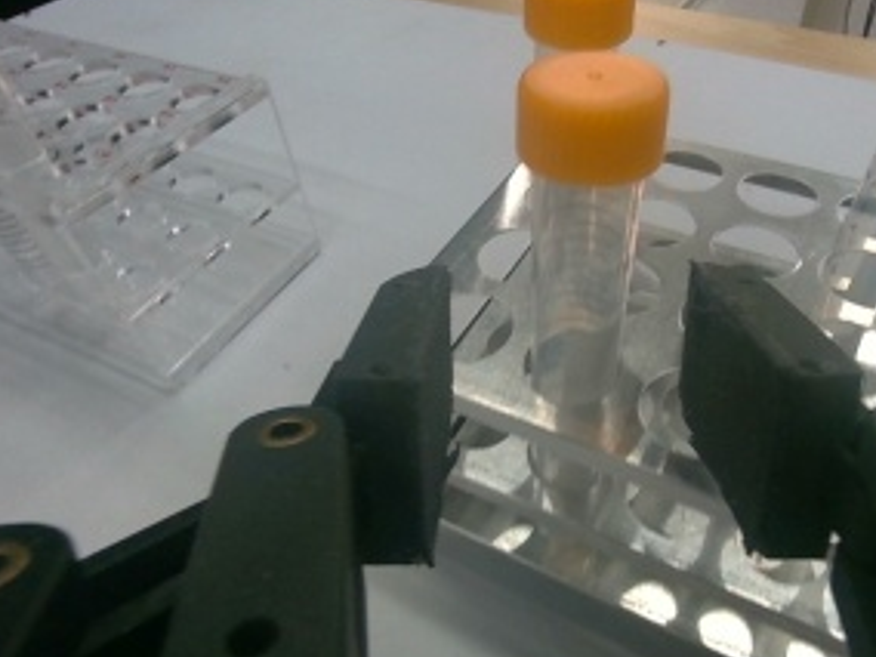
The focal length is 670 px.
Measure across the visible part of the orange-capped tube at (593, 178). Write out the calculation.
Real size ~ 5.8 cm
Edges: (593, 53), (593, 402)
Size in the image = 402 - 53 = 349 px
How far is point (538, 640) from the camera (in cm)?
16.3
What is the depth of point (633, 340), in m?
0.129
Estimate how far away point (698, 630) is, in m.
0.150
